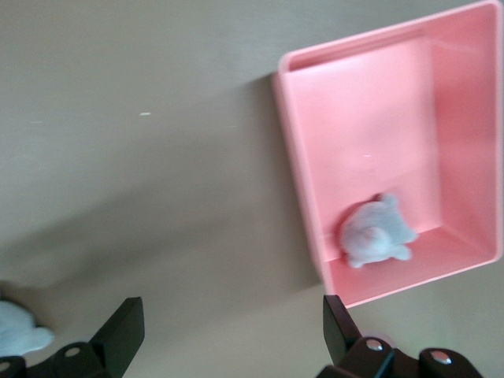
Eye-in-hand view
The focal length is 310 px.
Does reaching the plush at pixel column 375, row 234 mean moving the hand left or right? Right, that's it.
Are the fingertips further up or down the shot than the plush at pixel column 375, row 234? The fingertips are further down in the shot.
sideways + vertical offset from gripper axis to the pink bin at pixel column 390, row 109 In the gripper's own frame, pointing the fingers straight at the pink bin at pixel column 390, row 109 calls for a shift of 20.8 centimetres to the right and 14.2 centimetres up.
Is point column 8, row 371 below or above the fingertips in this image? In the image, point column 8, row 371 is below the fingertips.
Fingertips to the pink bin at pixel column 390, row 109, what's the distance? The fingertips are 37.8 centimetres from the pink bin at pixel column 390, row 109.
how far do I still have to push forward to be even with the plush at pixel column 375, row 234 Still 23.5 centimetres.
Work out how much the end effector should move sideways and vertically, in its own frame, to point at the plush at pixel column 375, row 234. The in-plane displacement from the gripper axis to the plush at pixel column 375, row 234 amounts to 17.4 centimetres to the right and 2.6 centimetres down.
